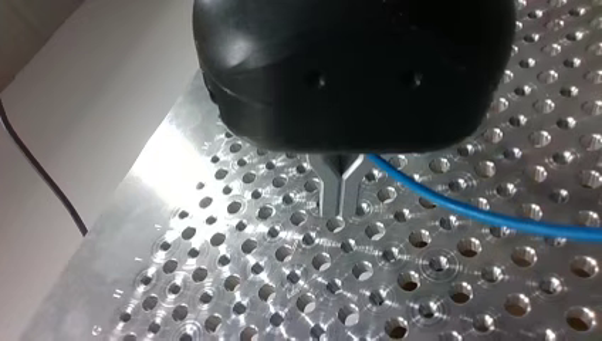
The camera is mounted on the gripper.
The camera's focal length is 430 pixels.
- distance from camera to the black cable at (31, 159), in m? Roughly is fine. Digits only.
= 0.31
